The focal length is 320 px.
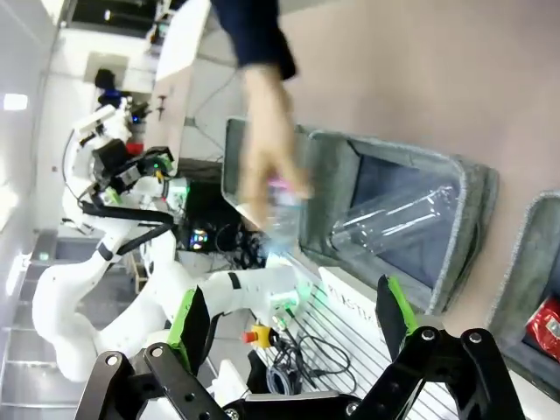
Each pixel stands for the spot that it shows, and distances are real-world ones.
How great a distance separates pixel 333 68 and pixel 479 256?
445mm

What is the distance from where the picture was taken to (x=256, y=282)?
0.845 m

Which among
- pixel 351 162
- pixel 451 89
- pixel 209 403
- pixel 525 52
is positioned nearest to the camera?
pixel 209 403

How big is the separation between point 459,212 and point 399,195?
0.164 meters

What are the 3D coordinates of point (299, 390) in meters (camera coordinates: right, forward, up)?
(0.044, 0.807, -0.494)

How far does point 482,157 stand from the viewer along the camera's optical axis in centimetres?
34.0

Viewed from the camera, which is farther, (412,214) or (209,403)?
(412,214)

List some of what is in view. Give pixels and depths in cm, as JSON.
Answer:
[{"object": "red can", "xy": [547, 325], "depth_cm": 23.5}]

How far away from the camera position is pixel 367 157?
503 millimetres

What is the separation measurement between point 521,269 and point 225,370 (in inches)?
40.25

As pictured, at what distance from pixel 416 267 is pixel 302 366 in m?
0.536

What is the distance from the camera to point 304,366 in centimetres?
80.9

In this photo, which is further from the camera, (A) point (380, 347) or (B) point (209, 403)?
(A) point (380, 347)

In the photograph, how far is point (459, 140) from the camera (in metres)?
0.367

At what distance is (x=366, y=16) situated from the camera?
499 millimetres

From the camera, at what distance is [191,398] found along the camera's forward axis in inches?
3.09

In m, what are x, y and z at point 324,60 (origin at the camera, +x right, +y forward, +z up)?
(0.083, 0.605, 0.324)

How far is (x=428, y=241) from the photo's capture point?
405 mm
